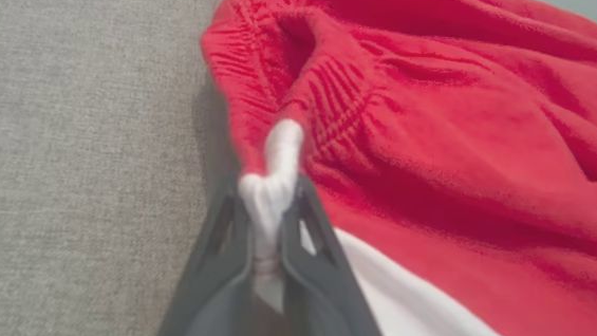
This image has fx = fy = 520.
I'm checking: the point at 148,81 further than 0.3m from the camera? No
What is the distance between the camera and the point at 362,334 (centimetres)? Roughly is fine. 7cm
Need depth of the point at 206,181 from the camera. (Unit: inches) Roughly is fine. 6in
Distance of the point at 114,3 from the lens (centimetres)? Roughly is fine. 21cm
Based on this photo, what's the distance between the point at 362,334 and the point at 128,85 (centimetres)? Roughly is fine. 13cm
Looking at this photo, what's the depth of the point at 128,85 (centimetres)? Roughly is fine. 18cm
